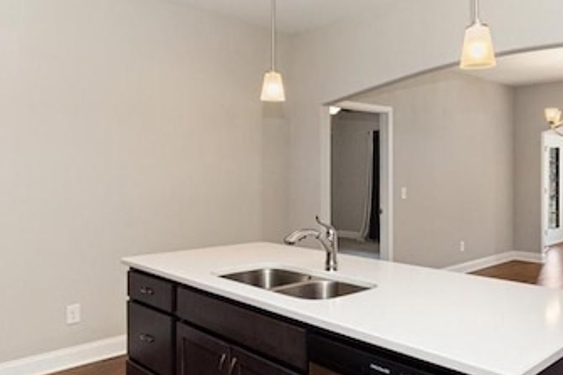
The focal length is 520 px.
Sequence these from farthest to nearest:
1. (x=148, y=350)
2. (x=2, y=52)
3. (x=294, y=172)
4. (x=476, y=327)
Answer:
(x=294, y=172), (x=2, y=52), (x=148, y=350), (x=476, y=327)

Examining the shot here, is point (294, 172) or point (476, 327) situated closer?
point (476, 327)

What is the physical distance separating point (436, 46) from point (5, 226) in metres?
3.03

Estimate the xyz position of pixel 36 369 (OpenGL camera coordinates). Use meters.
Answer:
(-1.55, -1.16, -3.61)

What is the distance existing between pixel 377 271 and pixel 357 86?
2151mm

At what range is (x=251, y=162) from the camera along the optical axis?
15.1ft

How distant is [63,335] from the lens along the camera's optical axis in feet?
12.3

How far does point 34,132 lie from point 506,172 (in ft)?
20.5

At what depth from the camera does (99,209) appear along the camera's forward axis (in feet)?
12.6

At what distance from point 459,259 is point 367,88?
3413 mm

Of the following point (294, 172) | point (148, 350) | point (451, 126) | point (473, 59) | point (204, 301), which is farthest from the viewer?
point (451, 126)

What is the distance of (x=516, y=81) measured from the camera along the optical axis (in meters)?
7.03

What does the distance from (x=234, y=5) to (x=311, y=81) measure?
947mm

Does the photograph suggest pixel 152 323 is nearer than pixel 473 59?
No

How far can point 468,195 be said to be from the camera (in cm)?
664

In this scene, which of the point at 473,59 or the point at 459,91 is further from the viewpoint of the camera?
the point at 459,91

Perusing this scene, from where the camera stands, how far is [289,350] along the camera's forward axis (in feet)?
5.82

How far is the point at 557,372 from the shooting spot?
1.42 metres

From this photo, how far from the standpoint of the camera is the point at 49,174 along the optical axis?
143 inches

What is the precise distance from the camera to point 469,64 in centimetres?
182

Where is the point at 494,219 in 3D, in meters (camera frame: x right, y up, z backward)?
(3.07, -0.46, -7.17)

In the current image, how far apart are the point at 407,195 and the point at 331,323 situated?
14.4ft

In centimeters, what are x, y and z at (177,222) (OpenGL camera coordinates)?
(-78, -27, -418)
